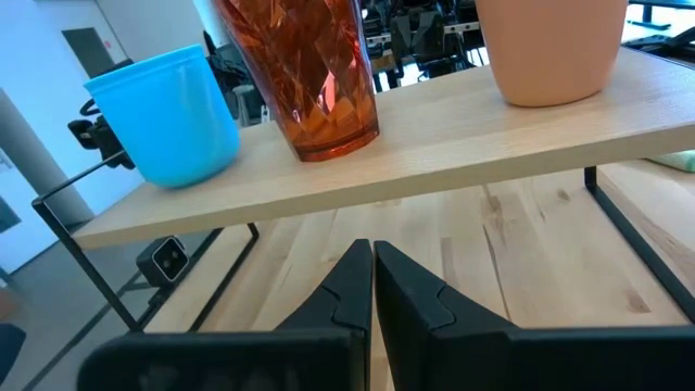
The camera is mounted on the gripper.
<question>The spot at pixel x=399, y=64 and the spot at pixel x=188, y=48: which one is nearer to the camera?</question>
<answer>Weighing the spot at pixel x=399, y=64 against the spot at pixel x=188, y=48 for camera distance, the nearer is the spot at pixel x=188, y=48.</answer>
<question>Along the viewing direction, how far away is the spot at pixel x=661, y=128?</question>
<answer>The spot at pixel x=661, y=128 lies at roughly 14.6 cm from the camera.</answer>
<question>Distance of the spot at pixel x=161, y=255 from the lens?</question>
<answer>The distance between the camera and the spot at pixel x=161, y=255 comes out to 46.1 cm.</answer>
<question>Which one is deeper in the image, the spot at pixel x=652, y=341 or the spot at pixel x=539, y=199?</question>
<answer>Comparing the spot at pixel x=652, y=341 and the spot at pixel x=539, y=199, the more distant object is the spot at pixel x=539, y=199.</answer>
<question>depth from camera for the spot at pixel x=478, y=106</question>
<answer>Along the camera's viewing axis, the spot at pixel x=478, y=106 is 23.3 cm out.</answer>
